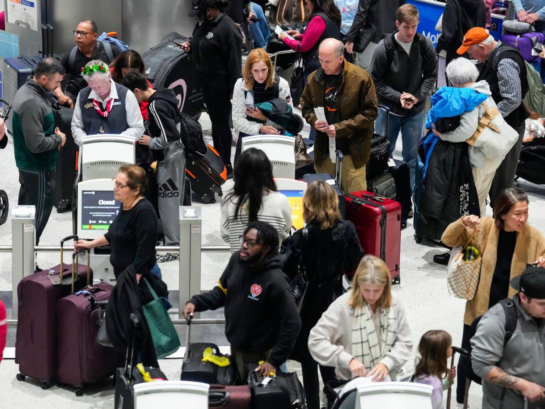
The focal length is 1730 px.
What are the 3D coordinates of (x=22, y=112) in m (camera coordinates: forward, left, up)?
(14.32, 2.07, 0.76)

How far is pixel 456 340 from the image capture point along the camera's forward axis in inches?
516

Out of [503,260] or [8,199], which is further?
[8,199]

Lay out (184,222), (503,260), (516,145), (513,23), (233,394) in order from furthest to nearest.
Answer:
(513,23) > (516,145) > (184,222) > (503,260) > (233,394)

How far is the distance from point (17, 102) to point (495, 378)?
6620 millimetres

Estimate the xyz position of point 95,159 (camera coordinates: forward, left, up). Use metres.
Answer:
(13.57, 1.39, 0.35)

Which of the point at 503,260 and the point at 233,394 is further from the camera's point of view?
the point at 503,260

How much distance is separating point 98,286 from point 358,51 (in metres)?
10.2

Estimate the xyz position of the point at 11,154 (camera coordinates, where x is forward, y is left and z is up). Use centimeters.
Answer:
(2133, 322, 61)

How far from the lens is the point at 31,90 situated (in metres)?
14.4

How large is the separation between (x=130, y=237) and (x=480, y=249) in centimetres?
228

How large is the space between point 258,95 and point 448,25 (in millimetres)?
6379

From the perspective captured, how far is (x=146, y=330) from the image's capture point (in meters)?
10.6

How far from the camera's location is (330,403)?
10.1 m

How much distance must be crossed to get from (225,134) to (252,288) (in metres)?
10.1

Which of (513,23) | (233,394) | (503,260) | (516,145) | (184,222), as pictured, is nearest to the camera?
(233,394)

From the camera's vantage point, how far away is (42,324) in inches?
446

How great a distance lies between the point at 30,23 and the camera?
74.5 feet

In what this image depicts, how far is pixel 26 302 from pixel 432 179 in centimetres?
532

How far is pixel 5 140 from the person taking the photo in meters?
17.0

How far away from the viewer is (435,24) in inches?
920

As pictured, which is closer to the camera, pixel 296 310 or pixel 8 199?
pixel 296 310

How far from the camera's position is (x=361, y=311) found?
889 centimetres
